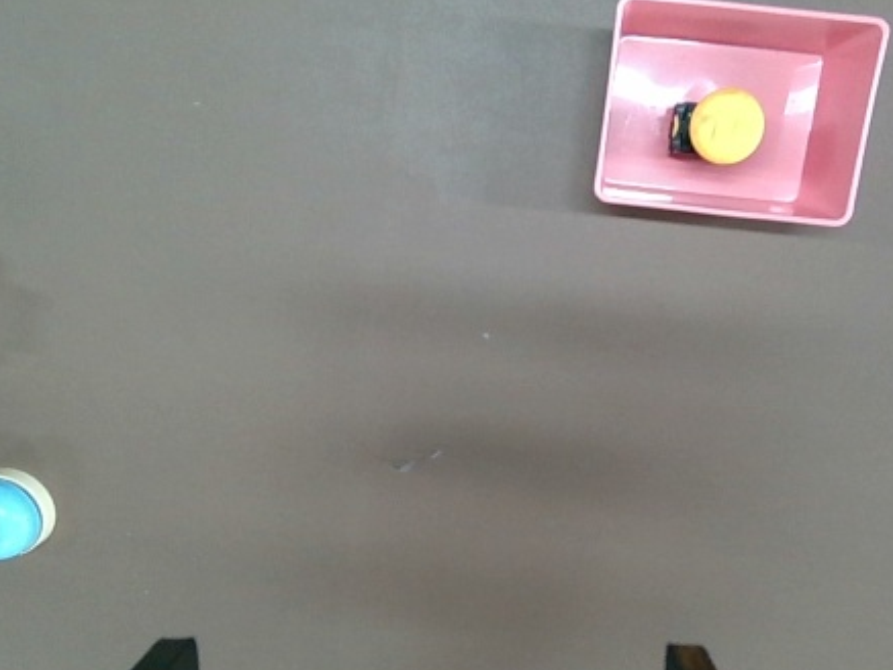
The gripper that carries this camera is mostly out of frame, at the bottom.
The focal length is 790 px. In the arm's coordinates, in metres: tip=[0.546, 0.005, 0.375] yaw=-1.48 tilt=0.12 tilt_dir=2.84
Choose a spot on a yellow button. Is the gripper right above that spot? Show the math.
Yellow button: pixel (728, 113)
Going straight down, the gripper lands at: (495, 340)
Error right in the image ≈ 0.126 m
Error up in the image ≈ 0.136 m
Image right, in the arm's axes = (cos(yaw), sin(yaw)) = (cos(-1.48), sin(-1.48)) = (0.091, -0.996)
Image up, in the arm's axes = (-sin(yaw), cos(yaw)) = (0.996, 0.091)
Move = error right · image right + error up · image up = 0.126 · (0.091, -0.996) + 0.136 · (0.996, 0.091) = (0.147, -0.113) m
Target = tip + move = (0.546, 0.005) + (0.147, -0.113) = (0.693, -0.108) m
Length of the move = √(0.147² + (-0.113)²) = 0.185 m
Lined up (within 0.02 m)? 0.185 ≥ 0.02, so no
